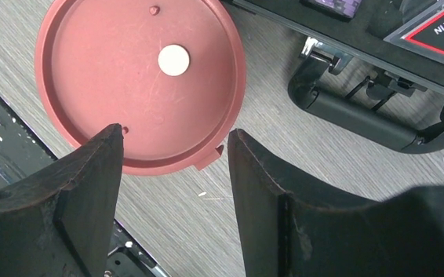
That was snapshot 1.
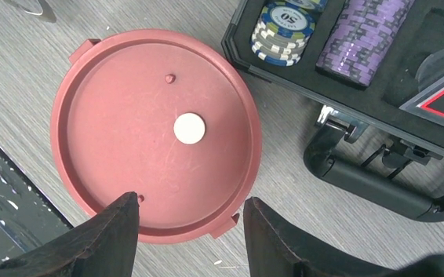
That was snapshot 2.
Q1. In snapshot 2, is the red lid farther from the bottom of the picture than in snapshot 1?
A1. no

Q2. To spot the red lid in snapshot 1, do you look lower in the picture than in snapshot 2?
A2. no

